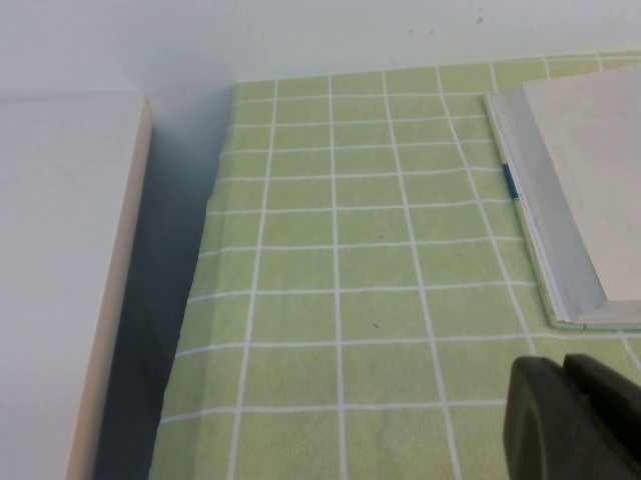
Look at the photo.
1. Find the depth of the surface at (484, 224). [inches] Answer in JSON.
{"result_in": 15.2}
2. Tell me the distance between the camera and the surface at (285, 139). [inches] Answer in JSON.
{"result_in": 19.1}
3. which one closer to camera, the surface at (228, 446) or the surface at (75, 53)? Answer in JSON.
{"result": "surface at (228, 446)"}
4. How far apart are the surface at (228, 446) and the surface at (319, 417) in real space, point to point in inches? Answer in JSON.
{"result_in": 1.7}
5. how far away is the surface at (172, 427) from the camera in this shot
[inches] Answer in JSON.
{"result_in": 11.0}
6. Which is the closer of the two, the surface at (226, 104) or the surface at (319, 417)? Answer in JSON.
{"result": "surface at (319, 417)"}
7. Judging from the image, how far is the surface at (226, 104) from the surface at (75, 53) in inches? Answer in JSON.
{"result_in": 5.5}
